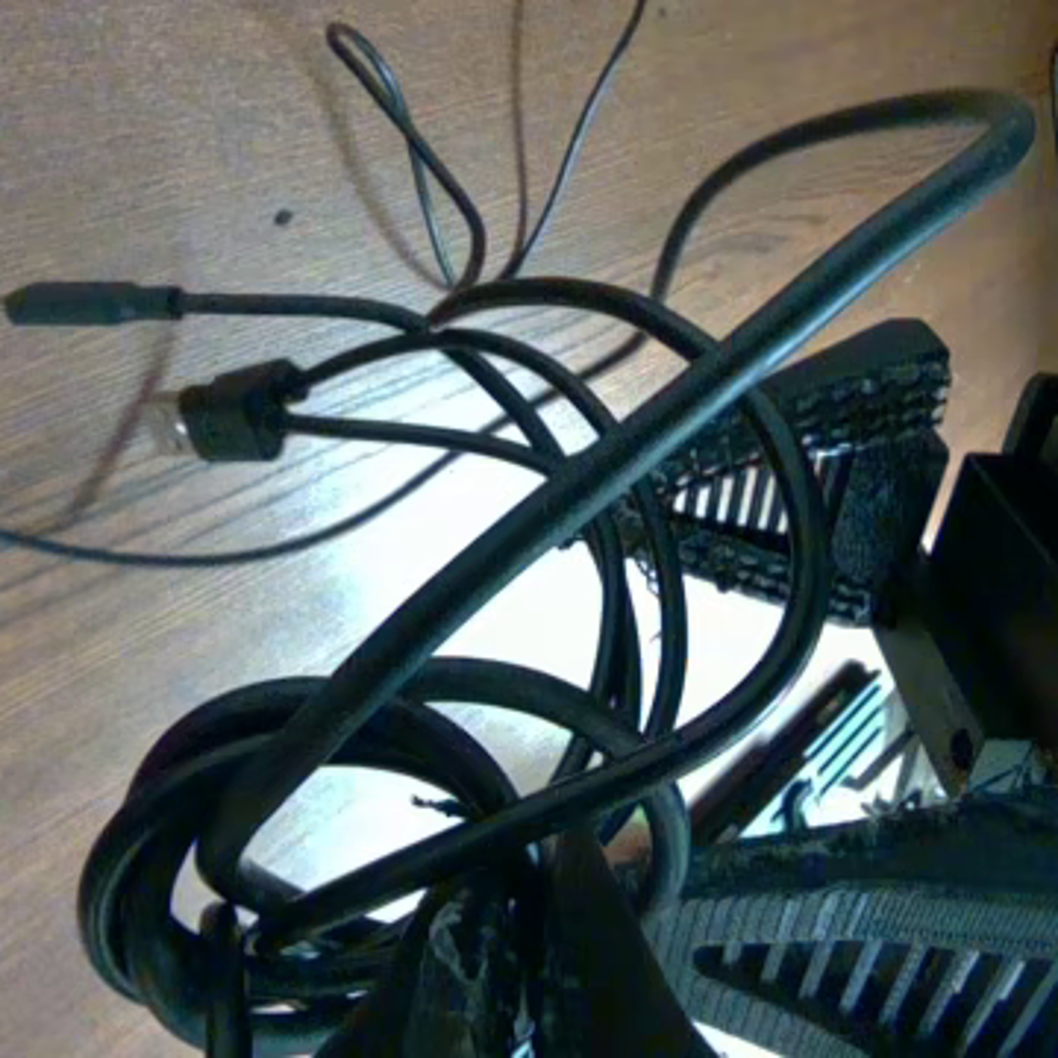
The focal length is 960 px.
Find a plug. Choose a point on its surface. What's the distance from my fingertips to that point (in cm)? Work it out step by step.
Where the fingertips would meet: at (536, 867), depth ≈ 9.5 cm
Plug: at (51, 304), depth ≈ 27.0 cm
Ahead = object depth − fingertip depth = 27.0 − 9.5 = 17.5 cm
Right of the fingertips ≈ -14.0 cm
Down from the fingertips ≈ -9.8 cm
Straight-line distance = √(ahead² + right² + down²) = √(17.5² + (-14.0)² + (-9.8)²) = 24.5 cm
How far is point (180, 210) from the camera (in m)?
0.288
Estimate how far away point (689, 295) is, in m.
0.460
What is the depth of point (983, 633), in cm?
17.7
